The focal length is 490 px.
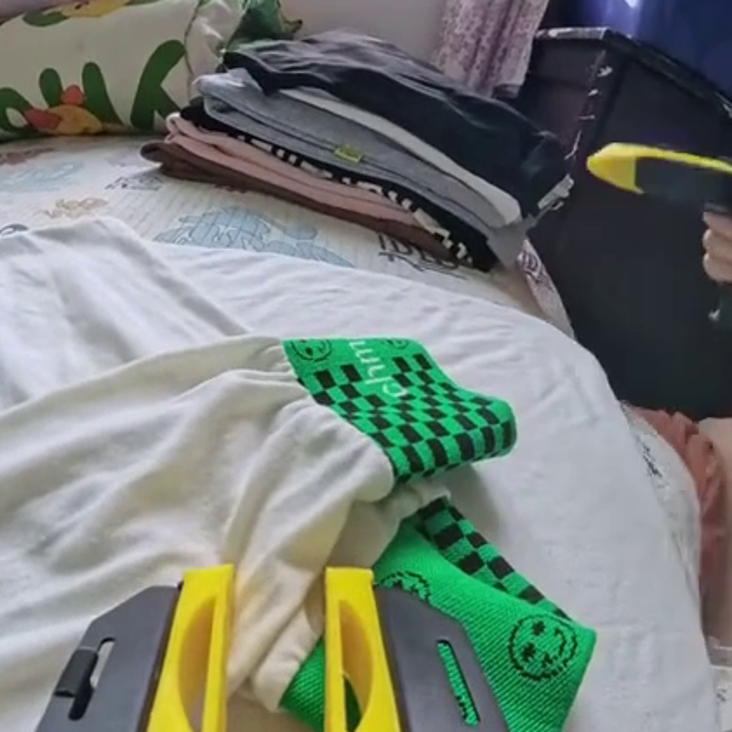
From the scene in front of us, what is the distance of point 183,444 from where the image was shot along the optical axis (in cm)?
37.7

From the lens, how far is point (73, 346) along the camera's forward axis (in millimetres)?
499

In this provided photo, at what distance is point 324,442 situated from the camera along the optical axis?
38.0 cm

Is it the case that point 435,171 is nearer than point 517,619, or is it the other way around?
point 517,619

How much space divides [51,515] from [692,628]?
25.32 inches

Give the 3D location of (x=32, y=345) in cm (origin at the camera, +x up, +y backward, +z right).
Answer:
(5.2, -48.9, -37.2)

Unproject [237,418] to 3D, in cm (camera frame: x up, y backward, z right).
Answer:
(-4.2, -41.4, -11.0)

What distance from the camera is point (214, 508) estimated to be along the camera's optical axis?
0.34m

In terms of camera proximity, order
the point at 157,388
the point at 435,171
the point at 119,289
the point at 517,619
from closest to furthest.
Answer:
1. the point at 517,619
2. the point at 157,388
3. the point at 119,289
4. the point at 435,171

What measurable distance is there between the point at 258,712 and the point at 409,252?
37.57 inches

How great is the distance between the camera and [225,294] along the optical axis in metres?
0.65

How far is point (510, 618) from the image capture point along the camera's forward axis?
284 millimetres

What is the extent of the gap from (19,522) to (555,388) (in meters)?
0.67

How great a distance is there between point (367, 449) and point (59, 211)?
0.95 meters

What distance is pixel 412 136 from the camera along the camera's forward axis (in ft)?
3.58

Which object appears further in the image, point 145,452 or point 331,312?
point 331,312

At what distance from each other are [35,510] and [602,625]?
51.5cm

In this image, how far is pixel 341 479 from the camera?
0.36 metres

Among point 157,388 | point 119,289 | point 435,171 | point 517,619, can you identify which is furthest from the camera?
point 435,171

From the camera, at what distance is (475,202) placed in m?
1.09

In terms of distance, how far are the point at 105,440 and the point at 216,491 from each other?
0.376 feet

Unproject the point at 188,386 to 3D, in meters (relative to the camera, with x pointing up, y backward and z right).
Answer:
(-0.014, -0.454, -0.167)

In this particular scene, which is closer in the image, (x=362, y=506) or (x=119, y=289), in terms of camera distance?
(x=362, y=506)
